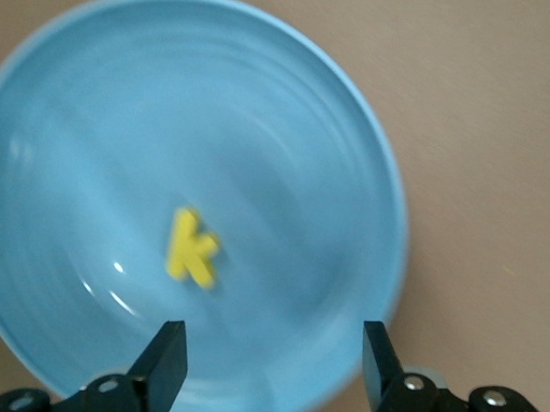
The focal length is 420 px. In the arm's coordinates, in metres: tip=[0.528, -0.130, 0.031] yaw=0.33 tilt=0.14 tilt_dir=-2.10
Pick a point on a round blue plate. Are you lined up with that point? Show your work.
Round blue plate: pixel (82, 134)
Spot straight below the gripper: (286, 297)
Offset right in the image ≈ -0.096 m
Offset up in the image ≈ 0.080 m
Image right, in the arm's axes = (cos(yaw), sin(yaw)) = (cos(0.33), sin(0.33)) = (0.946, 0.324)
Image up, in the arm's axes = (-sin(yaw), cos(yaw)) = (-0.324, 0.946)
Move = offset right · image right + offset up · image up = -0.096 · (0.946, 0.324) + 0.080 · (-0.324, 0.946) = (-0.117, 0.045) m
Goal = tip + move = (0.528, -0.130) + (-0.117, 0.045) = (0.411, -0.085) m
Length of the move = √((-0.117)² + 0.045²) = 0.125 m
Lined up (within 0.02 m)? 0.125 ≥ 0.02, so no
